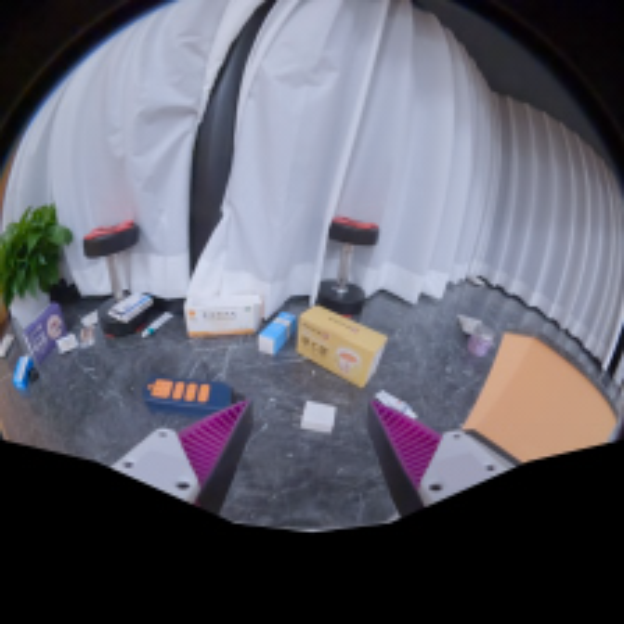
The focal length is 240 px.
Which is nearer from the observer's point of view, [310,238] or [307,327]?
[307,327]

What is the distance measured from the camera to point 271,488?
0.27 metres

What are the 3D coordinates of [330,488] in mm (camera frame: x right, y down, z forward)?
(26, 255, 280)

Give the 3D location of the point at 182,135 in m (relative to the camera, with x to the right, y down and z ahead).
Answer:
(-0.279, -0.378, 0.358)

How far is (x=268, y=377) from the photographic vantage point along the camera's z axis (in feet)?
1.53

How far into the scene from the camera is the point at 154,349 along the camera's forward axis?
1.551 ft

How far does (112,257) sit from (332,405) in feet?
2.01

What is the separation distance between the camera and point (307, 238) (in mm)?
633

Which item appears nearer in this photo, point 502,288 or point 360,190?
point 360,190

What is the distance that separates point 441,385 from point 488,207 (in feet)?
4.41

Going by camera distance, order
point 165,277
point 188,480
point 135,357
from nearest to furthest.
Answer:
point 188,480, point 135,357, point 165,277

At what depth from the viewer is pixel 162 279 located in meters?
0.53

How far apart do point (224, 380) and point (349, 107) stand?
67.9 centimetres

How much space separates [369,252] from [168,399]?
0.68 meters

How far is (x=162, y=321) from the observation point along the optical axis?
22.23 inches

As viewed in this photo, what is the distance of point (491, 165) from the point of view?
3.171 feet

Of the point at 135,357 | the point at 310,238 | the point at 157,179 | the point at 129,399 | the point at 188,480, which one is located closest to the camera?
the point at 188,480

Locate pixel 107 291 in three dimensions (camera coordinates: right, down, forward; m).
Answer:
(-0.634, -0.061, 0.546)

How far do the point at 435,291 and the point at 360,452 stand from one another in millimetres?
774

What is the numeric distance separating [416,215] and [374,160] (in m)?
0.25

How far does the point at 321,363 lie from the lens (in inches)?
20.03

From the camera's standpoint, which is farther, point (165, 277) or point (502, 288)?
point (502, 288)

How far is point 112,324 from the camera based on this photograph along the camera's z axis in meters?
0.45
